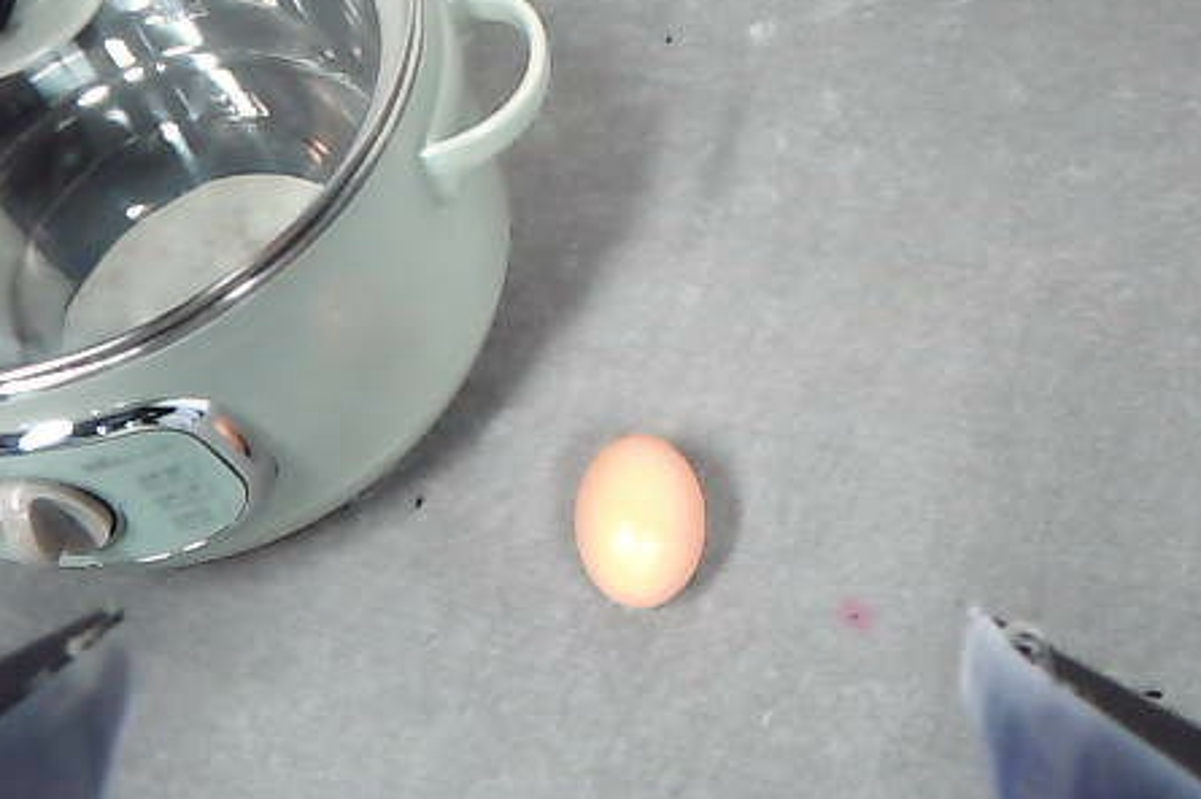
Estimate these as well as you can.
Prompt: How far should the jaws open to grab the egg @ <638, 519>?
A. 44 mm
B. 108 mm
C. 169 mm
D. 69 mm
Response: A. 44 mm

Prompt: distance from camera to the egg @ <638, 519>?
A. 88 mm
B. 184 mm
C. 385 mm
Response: C. 385 mm

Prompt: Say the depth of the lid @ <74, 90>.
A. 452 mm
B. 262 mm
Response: A. 452 mm

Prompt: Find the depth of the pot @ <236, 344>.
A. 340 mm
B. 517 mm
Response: A. 340 mm

